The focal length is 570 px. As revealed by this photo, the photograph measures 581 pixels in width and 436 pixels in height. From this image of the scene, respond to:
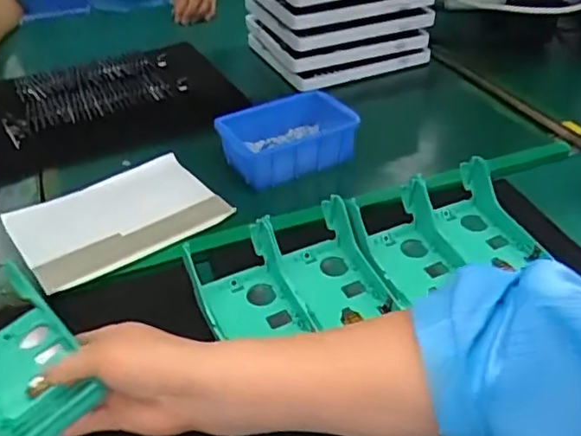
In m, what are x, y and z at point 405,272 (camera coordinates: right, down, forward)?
(0.107, 0.050, 0.532)

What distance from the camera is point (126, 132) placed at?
2.389 feet

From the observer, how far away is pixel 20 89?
807 millimetres

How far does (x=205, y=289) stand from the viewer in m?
0.520

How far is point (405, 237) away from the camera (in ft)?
1.877

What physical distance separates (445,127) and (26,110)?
57.6 cm

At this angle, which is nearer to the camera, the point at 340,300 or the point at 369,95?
the point at 340,300

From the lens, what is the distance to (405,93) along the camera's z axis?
2.805 ft

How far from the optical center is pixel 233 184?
651 millimetres

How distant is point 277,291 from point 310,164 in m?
0.206

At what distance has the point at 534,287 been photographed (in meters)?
0.298

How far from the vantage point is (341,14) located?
784 mm

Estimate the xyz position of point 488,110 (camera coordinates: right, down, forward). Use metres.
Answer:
(0.272, -0.148, 0.787)

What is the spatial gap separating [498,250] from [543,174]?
0.170 metres

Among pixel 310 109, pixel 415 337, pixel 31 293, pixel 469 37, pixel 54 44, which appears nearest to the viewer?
pixel 415 337

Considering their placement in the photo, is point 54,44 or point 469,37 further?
point 54,44

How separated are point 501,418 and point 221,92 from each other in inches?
24.70

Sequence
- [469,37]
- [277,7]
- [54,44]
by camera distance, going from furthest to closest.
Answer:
[54,44] > [469,37] > [277,7]

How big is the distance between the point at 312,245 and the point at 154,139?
0.922 feet

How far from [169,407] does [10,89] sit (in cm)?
62.6

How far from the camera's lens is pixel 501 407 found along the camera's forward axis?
0.293 m

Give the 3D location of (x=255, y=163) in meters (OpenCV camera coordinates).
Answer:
(-0.037, -0.057, 0.606)
